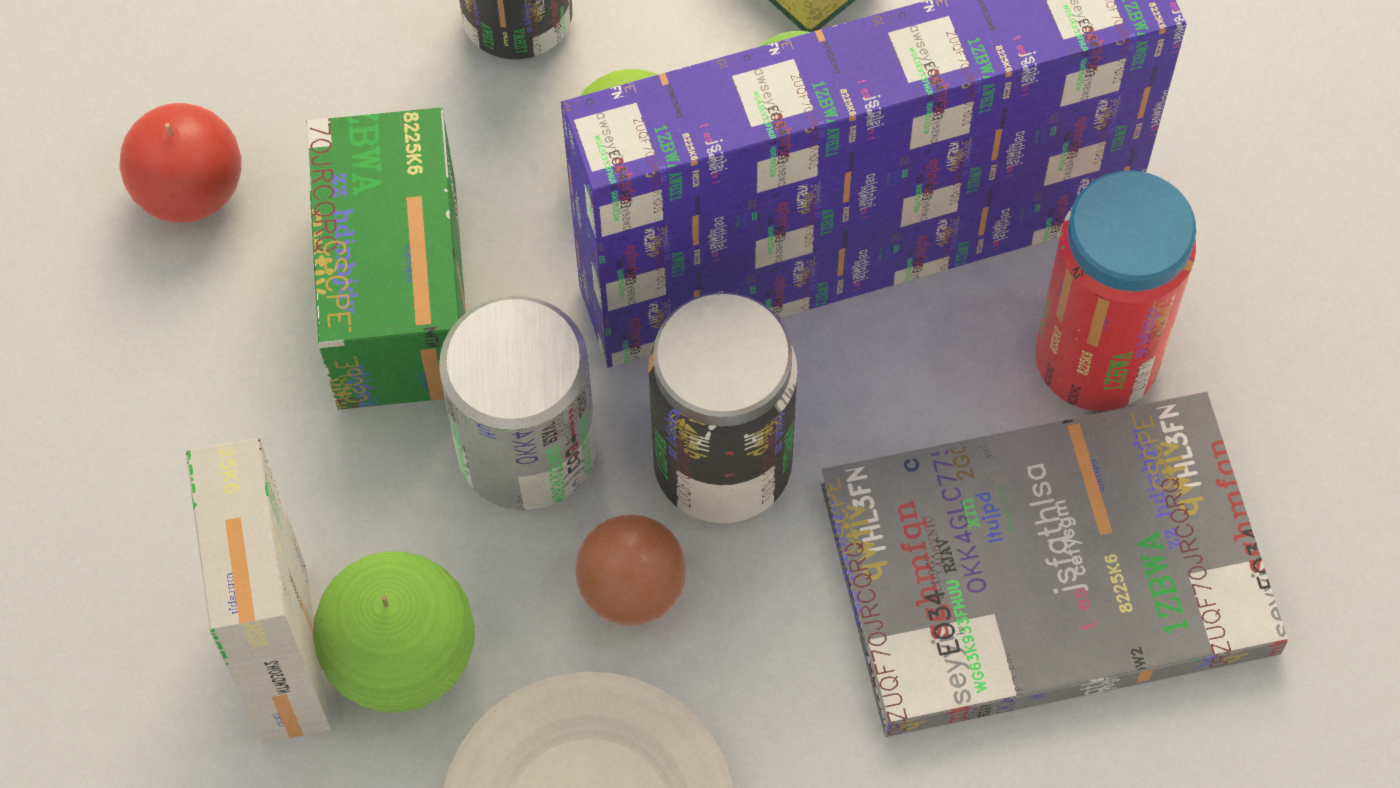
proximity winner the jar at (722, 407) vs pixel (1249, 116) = jar at (722, 407)
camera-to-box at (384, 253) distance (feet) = 4.7
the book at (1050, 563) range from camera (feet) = 4.7
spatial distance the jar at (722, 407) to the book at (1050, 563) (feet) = 0.7
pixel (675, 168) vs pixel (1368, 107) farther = pixel (1368, 107)
